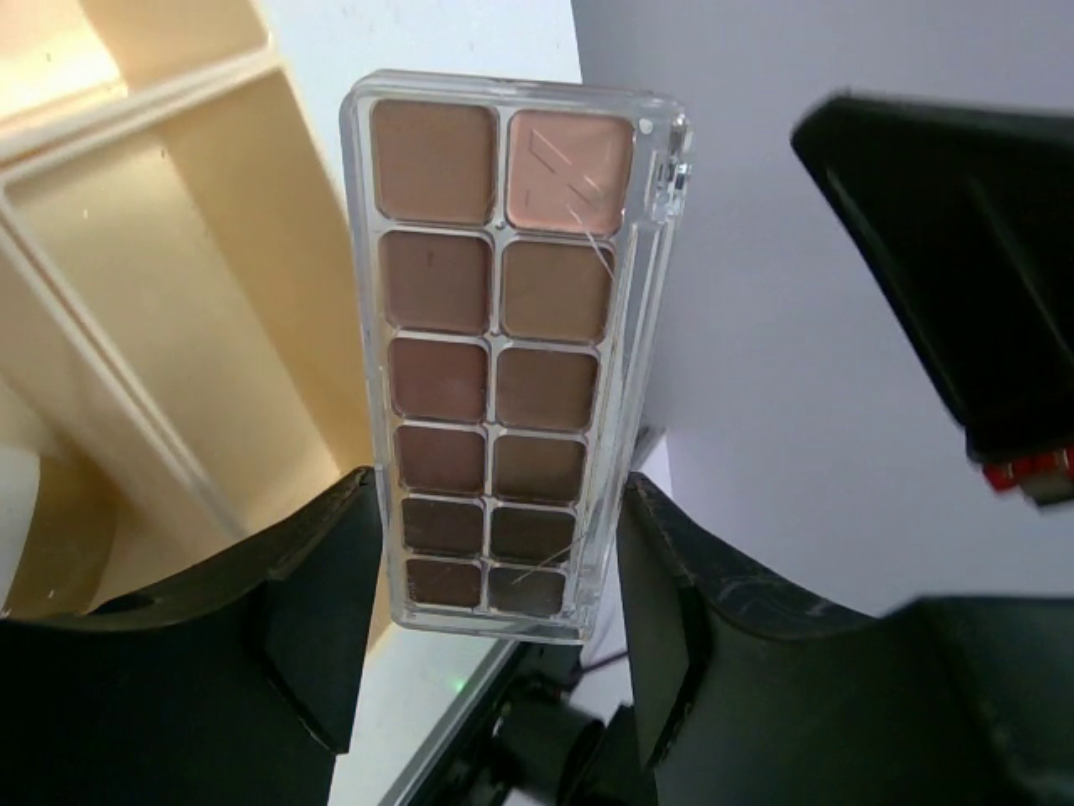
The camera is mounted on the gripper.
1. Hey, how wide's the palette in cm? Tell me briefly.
That'd be about 5.1cm.
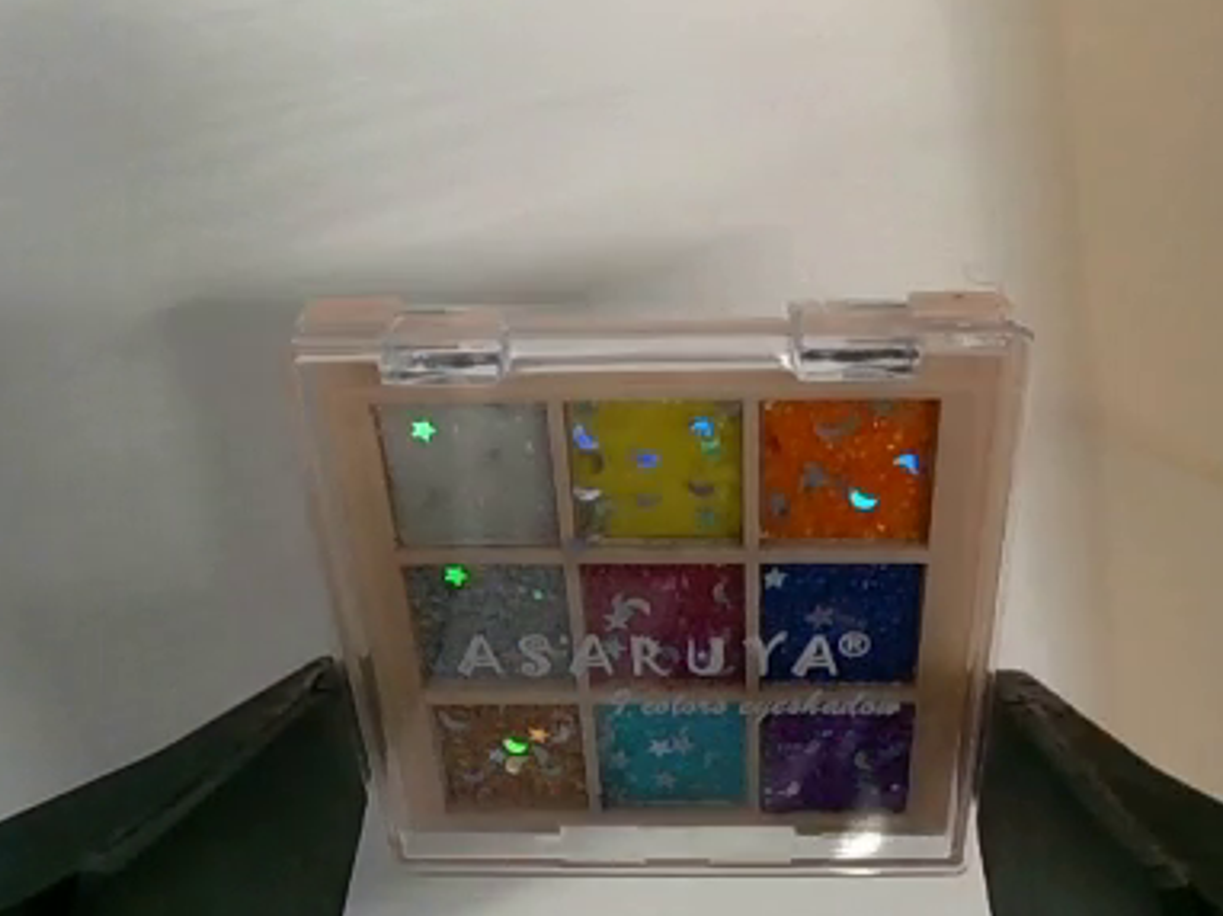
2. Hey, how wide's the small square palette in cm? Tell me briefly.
That'd be about 6.9cm.
